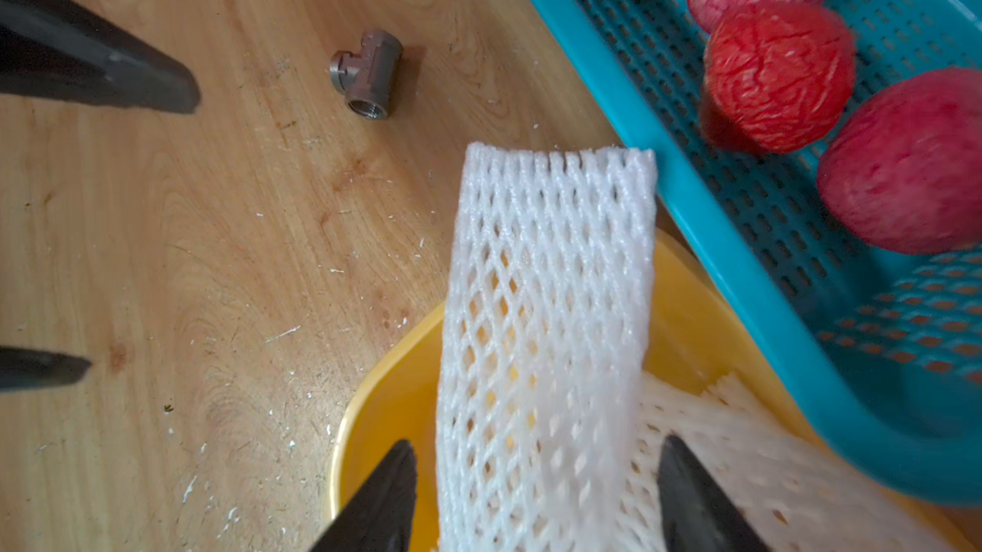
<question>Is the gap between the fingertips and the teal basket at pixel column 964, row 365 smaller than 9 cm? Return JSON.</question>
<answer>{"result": false}</answer>
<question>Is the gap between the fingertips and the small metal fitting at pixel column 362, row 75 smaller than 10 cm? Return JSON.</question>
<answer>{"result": false}</answer>
